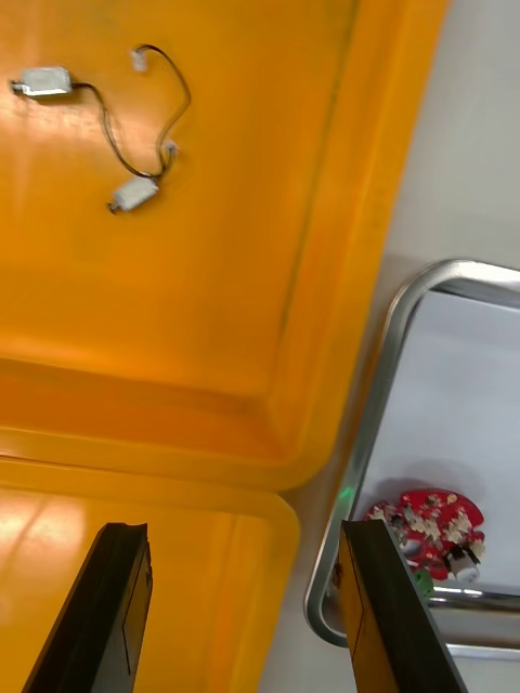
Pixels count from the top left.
Input: So how far away from us is point column 289, row 173 in this picture? Roughly is fine.
Output: Close to 9 inches.
Input: Tell me the distance between point column 269, row 305 and point column 169, row 419. Roughly is fine.
Output: Around 3 inches.
Input: If I drew a straight line from point column 405, row 637 to point column 28, row 87, how long would it be? Roughly is fine.
Output: Straight line: 10 inches.
Input: which one closer to camera, point column 79, row 633 or point column 269, row 305?
Output: Going with point column 79, row 633.
Input: Point column 169, row 419 closer than point column 404, row 29? True or false?
Output: False.
